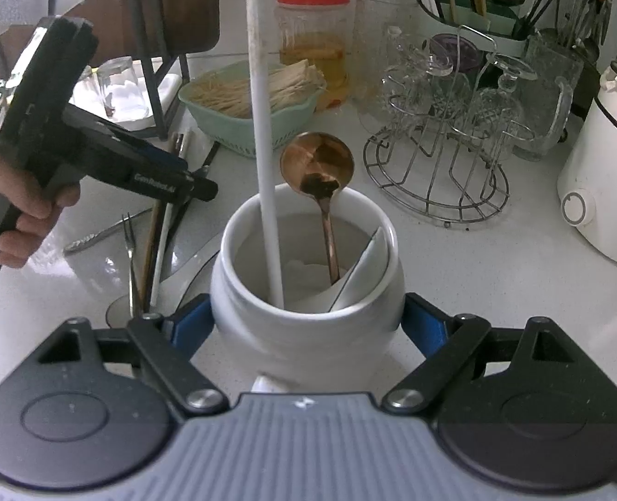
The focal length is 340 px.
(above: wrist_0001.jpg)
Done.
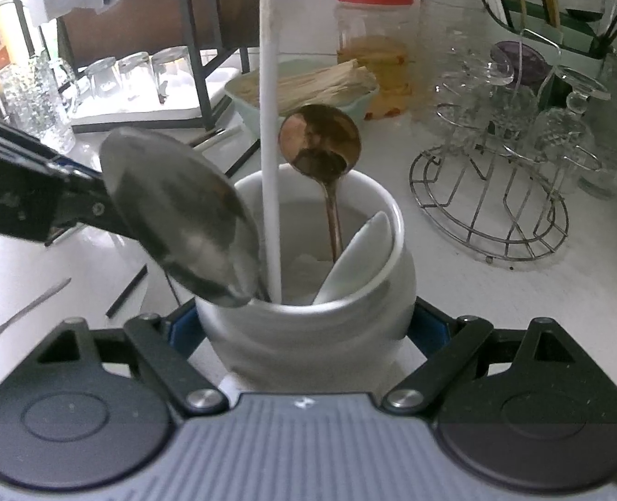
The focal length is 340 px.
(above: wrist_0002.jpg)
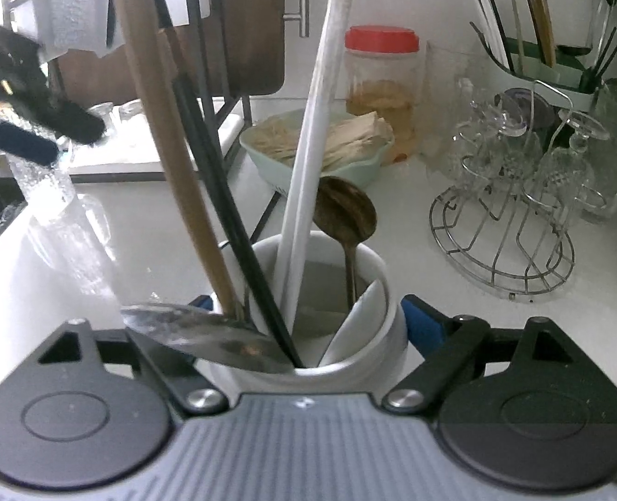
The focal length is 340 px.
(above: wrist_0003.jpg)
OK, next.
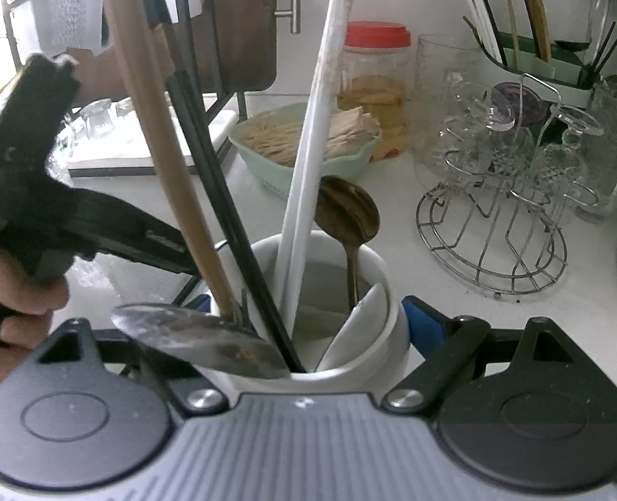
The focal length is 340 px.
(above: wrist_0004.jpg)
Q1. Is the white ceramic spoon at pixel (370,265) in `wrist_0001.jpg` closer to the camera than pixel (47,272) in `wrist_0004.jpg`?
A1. yes

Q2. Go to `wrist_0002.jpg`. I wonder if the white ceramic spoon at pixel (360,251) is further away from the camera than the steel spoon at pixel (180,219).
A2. yes

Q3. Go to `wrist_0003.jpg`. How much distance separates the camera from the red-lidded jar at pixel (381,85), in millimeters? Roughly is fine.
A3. 364

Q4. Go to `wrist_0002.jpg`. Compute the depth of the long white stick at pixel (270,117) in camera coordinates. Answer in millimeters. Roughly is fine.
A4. 98

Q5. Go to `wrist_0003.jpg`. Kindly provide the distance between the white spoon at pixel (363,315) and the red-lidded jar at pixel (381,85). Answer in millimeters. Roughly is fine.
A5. 342

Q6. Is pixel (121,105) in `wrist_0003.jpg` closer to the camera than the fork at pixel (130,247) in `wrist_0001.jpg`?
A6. no

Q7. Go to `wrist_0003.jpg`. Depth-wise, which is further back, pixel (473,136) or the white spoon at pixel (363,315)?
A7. pixel (473,136)

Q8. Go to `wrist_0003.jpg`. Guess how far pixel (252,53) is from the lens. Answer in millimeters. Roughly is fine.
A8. 368

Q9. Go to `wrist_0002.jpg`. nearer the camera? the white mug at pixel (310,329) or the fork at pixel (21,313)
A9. white mug

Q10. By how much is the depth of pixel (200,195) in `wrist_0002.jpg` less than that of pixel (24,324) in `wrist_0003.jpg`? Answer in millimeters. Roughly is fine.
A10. 173

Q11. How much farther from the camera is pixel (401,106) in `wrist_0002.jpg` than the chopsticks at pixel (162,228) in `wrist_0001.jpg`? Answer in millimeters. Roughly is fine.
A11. 112

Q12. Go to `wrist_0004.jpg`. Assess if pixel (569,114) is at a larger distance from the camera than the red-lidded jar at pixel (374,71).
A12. no

